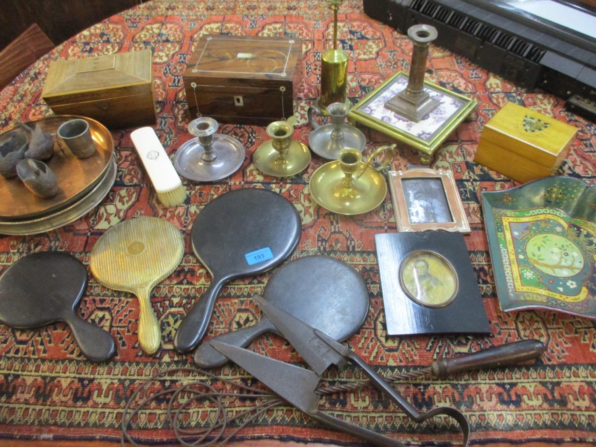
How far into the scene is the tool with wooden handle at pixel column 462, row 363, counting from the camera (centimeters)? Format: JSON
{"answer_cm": 76.5}

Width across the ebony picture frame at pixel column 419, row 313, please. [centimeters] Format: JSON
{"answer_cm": 15.6}

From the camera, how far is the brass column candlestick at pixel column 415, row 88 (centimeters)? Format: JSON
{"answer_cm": 102.1}

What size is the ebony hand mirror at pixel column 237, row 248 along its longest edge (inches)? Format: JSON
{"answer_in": 11.3}

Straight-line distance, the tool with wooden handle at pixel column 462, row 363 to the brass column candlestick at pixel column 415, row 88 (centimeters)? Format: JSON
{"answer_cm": 49.4}

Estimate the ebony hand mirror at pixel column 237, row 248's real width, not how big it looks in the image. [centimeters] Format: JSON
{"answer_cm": 13.8}

